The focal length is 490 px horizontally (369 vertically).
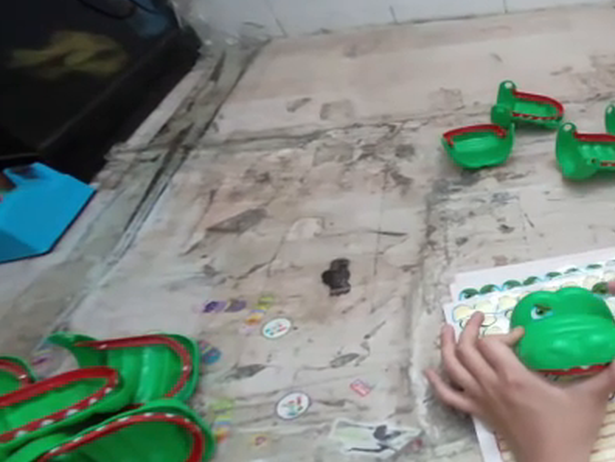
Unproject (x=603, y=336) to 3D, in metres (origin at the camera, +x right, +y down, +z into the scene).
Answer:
(0.189, 0.096, 0.283)

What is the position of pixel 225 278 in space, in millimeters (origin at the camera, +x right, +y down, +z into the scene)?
(-74, 65, 592)

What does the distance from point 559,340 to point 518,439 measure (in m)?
0.089

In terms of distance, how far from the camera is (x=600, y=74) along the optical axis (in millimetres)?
671

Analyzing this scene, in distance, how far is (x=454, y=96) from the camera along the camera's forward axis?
29.31 inches

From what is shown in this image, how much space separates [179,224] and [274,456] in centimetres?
39.0

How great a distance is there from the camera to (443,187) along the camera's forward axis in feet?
1.889

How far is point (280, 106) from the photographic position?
900 mm

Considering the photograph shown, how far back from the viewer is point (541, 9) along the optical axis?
970mm

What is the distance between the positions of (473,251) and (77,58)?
35.13 inches

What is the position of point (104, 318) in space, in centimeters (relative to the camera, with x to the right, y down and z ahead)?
(-18.1, 11.4, 60.9)

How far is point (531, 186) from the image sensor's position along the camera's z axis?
20.47 inches

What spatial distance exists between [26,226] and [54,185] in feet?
0.285

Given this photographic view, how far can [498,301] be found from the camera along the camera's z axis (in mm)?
415

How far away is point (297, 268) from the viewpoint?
1.848 ft

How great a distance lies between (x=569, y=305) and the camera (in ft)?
1.103
